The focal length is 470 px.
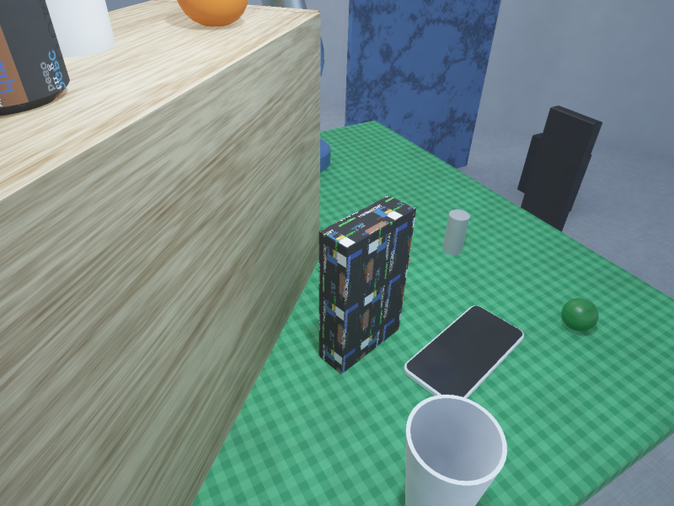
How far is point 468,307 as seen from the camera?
0.60 metres

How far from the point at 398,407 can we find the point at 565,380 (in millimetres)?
189

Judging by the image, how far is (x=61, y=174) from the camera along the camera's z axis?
20.0cm

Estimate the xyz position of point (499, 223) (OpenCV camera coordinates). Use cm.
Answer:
(26.1, -4.7, 75.7)

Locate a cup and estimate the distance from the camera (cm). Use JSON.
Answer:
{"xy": [451, 452], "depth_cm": 39.4}

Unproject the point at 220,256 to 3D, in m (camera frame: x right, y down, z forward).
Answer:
(-0.090, 0.003, 0.362)

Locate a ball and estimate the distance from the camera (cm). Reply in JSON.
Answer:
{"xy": [580, 314], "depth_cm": 54.6}

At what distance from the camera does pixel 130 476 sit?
296 mm

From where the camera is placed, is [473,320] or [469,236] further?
[469,236]

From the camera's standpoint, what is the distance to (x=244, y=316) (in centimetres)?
43.4

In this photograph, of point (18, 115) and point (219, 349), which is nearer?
point (18, 115)

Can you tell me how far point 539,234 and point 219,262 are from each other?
554 mm

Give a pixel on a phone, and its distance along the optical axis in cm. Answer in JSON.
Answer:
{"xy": [463, 353], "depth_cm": 52.6}

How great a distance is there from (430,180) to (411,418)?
1.948 ft

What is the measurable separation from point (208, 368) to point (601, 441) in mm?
376

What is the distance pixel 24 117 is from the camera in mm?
240

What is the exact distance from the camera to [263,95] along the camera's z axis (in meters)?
0.39

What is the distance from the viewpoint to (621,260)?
2.12 meters

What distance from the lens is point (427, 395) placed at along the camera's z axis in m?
0.49

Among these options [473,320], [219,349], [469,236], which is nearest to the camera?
[219,349]

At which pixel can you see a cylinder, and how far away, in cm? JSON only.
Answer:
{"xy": [456, 232], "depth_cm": 66.3}
